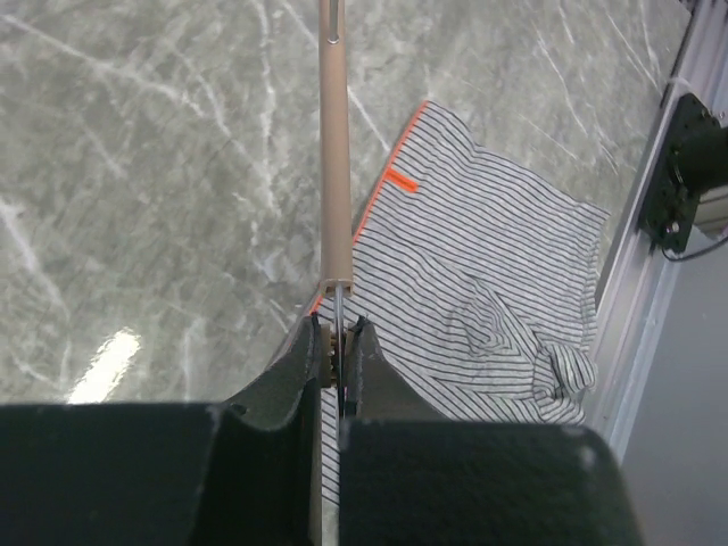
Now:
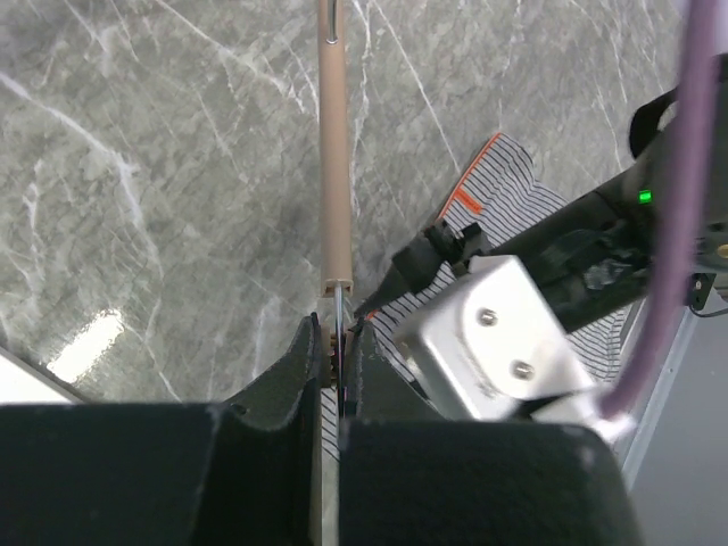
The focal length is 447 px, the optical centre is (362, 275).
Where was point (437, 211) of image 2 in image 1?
[368, 197]
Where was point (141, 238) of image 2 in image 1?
[39, 281]
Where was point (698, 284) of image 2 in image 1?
[676, 227]
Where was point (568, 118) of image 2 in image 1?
[507, 72]
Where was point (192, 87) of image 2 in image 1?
[71, 110]
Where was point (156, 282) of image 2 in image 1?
[63, 325]
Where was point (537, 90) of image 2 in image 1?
[467, 47]
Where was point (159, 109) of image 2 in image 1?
[37, 141]
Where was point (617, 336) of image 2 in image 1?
[590, 296]
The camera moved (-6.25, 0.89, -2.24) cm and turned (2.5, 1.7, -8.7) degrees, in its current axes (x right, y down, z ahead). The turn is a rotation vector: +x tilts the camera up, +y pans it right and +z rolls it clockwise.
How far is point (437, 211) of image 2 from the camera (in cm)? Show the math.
Same point in image 1: (368, 197)
Lens distortion: small
Without the rotation = (368, 197) rotated by (-2.5, -1.7, 8.7) degrees = (365, 218)
Disparity in x = 365 - 437 = -72 px
Pixels from centre = 365 - 362 = 3 px
Depth = (focal length * move right - pixels from centre * move ahead) / disparity = (447 * (-6.25) - 3 * (-2.24)) / (-72) = (-2793.75 - (-6.72)) / (-72) = -2787.03 / (-72) = 38.7 cm
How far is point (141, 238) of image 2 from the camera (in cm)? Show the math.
Same point in image 1: (39, 281)
Lens distortion: small
Without the rotation = (39, 281) rotated by (-2.5, -1.7, 8.7) degrees = (20, 250)
Disparity in x = 20 - 141 = -121 px
Pixels from centre = 20 - 362 = -342 px
Depth = (focal length * move right - pixels from centre * move ahead) / disparity = (447 * (-6.25) - (-342) * (-2.24)) / (-121) = (-2793.75 - 766.08) / (-121) = -3559.83 / (-121) = 29.4 cm
